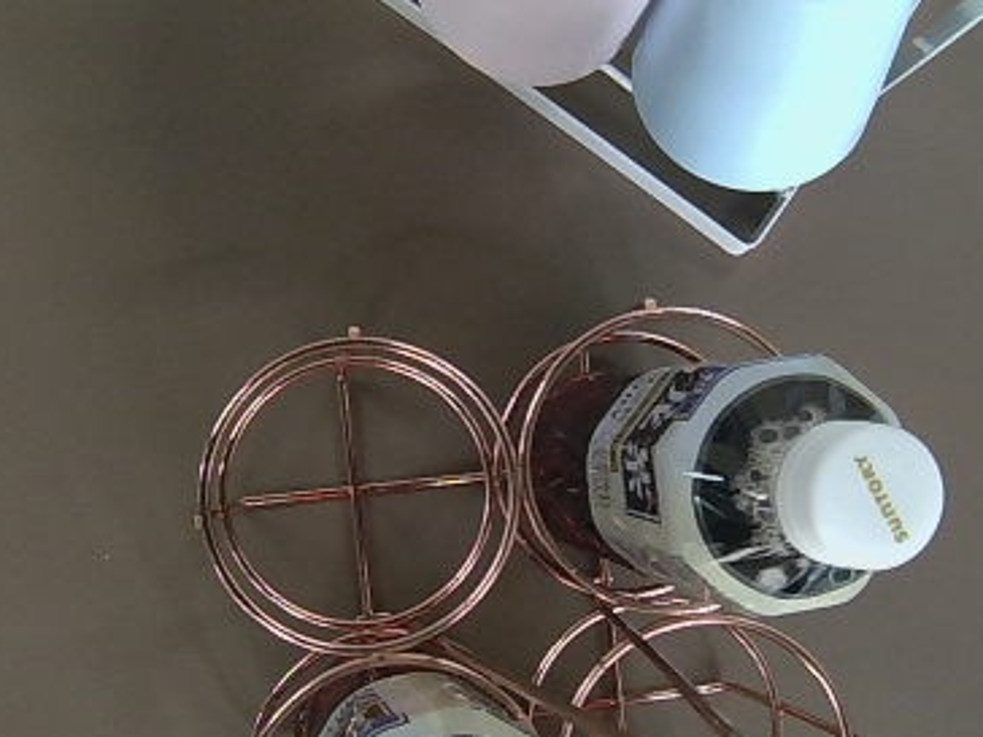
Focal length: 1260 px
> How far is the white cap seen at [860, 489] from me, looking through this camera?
0.253 meters.
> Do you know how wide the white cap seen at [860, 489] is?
0.033 meters.
